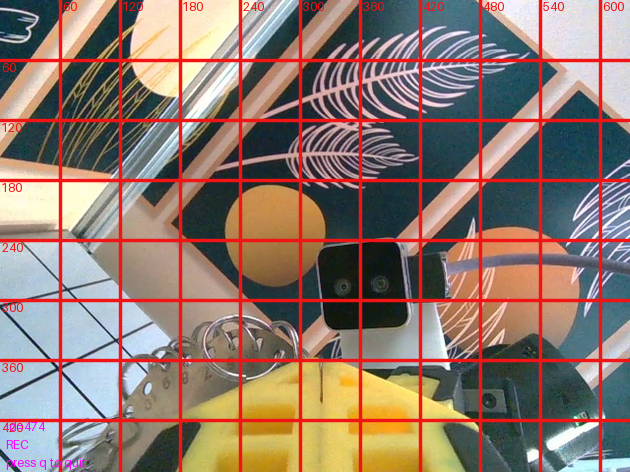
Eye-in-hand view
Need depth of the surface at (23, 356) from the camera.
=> approx. 16.4 inches
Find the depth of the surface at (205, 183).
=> approx. 27.2 inches
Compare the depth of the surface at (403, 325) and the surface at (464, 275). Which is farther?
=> the surface at (464, 275)
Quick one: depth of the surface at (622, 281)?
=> approx. 23.7 inches
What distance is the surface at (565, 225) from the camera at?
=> approx. 23.9 inches
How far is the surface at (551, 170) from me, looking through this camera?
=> approx. 23.8 inches
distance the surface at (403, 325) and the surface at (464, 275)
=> approx. 19.8 inches
